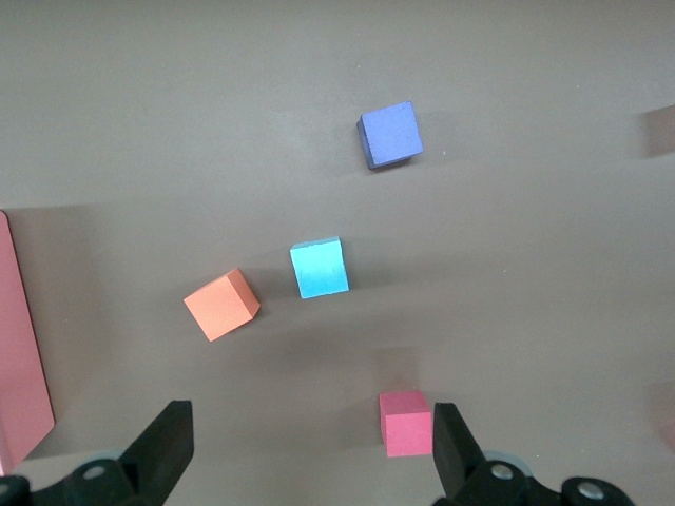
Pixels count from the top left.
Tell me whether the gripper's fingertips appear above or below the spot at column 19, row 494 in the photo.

above

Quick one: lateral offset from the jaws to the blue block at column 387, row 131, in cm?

right: 6.3 cm

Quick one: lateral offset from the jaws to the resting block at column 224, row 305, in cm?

left: 12.8 cm

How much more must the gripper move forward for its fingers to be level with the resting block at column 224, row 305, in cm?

approx. 31.6 cm

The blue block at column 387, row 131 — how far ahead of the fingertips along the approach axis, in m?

approx. 0.316 m

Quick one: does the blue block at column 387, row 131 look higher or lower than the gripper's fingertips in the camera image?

higher

